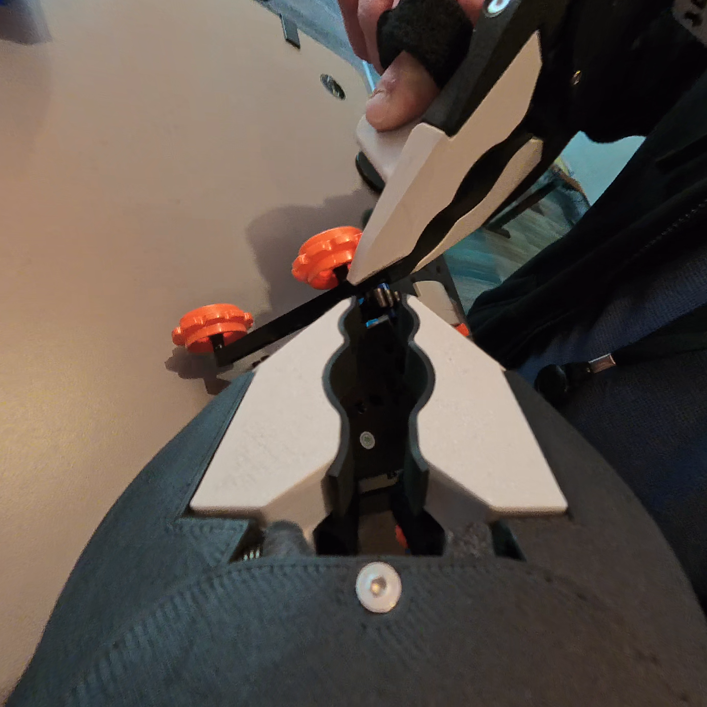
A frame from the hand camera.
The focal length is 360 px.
When the spot at pixel (265, 458) and the spot at pixel (7, 471) are compared by distance to the camera, the closer is the spot at pixel (265, 458).
In this image, the depth of the spot at pixel (702, 317) is roughly 8 in.
The spot at pixel (419, 17) appears at a camera distance of 4 in.
Between the spot at pixel (395, 338) and the spot at pixel (57, 253), the one more in the foreground is the spot at pixel (395, 338).
The depth at the spot at pixel (123, 449) is 7 in.
A string stretched from the spot at pixel (7, 471) to the spot at pixel (265, 458) would measure 6 in.
